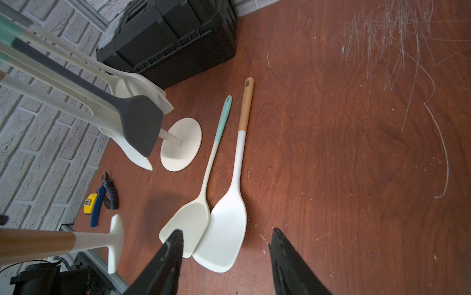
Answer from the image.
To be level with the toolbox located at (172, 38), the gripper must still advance 39 centimeters.
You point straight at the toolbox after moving 13 centimeters to the left and 12 centimeters up.
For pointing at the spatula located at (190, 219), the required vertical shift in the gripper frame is down.
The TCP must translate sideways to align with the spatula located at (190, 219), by 7 centimeters to the left.
